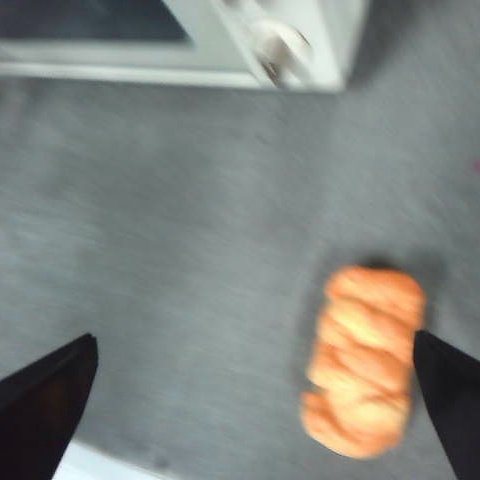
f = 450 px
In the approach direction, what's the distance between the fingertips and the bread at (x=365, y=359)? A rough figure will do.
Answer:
Approximately 10 cm.
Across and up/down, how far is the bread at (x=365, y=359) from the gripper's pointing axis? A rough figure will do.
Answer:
Right 6 cm / down 8 cm.
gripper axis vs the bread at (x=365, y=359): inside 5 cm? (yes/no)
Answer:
No.
